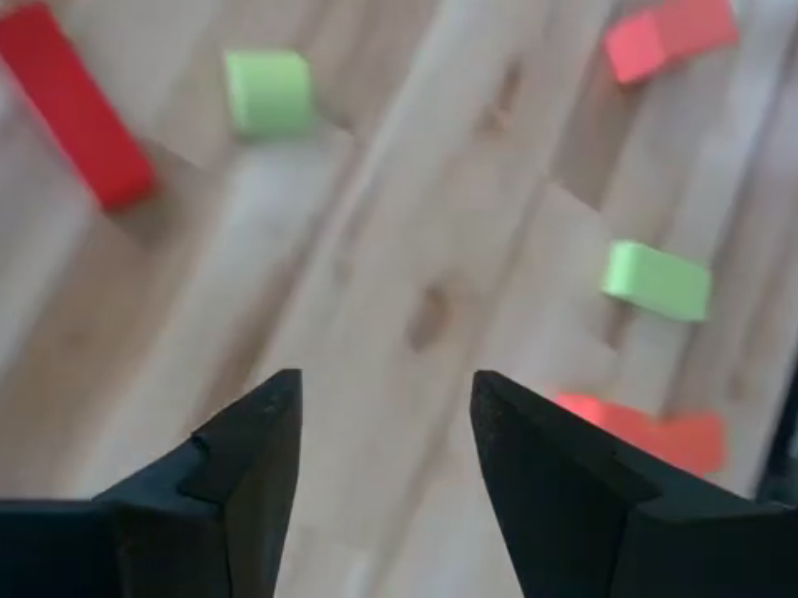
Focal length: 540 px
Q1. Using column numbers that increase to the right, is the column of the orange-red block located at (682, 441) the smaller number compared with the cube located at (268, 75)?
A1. No

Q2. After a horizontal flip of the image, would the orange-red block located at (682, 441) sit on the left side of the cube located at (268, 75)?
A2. Yes

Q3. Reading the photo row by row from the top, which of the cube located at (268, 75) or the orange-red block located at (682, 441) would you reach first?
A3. The cube

